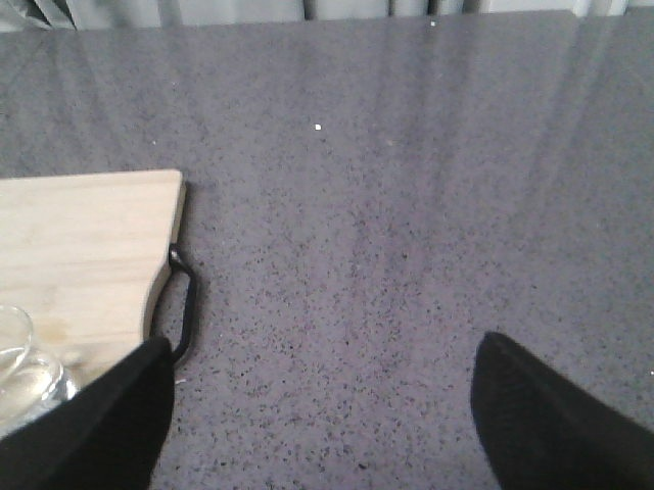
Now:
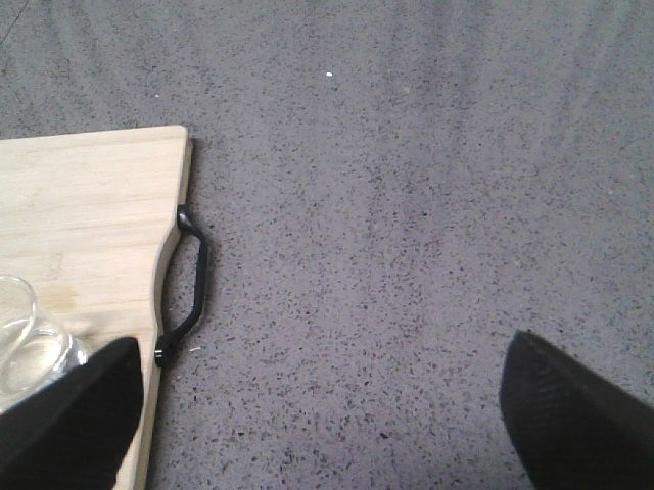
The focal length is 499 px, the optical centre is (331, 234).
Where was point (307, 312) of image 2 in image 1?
[290, 347]
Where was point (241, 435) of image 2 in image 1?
[223, 465]
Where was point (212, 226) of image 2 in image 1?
[201, 263]
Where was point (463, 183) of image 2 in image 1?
[441, 228]
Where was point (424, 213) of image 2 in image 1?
[404, 256]
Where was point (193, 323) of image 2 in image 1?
[180, 355]
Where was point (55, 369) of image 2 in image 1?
[45, 397]
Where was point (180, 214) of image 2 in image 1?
[171, 252]
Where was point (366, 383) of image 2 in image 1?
[346, 415]
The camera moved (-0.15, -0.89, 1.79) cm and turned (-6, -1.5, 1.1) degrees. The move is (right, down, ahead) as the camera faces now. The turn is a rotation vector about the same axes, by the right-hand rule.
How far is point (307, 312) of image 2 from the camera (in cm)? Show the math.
Same point in image 1: (290, 347)
Lens distortion: small
Without the rotation = (290, 347) rotated by (6, 1.5, -1.1) degrees = (305, 294)
Parallax in y = 294 - 312 = -18 px
Pixels from centre = 294 - 234 = 60 px
Depth = (focal length × move down - pixels from centre × move ahead) / parallax = (499 × (-0.89) - 60 × 1.79) / (-18) = (-444.11 - 107.4) / (-18) = -551.51 / (-18) = 30.6 cm
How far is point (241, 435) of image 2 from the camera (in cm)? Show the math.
Same point in image 1: (223, 465)
Lens distortion: small
Without the rotation = (223, 465) rotated by (6, 1.5, -1.1) degrees = (245, 405)
Parallax in y = 405 - 435 = -30 px
Pixels from centre = 405 - 234 = 171 px
Depth = (focal length × move down - pixels from centre × move ahead) / parallax = (499 × (-0.89) - 171 × 1.79) / (-30) = (-444.11 - 306.09) / (-30) = -750.2 / (-30) = 25.0 cm
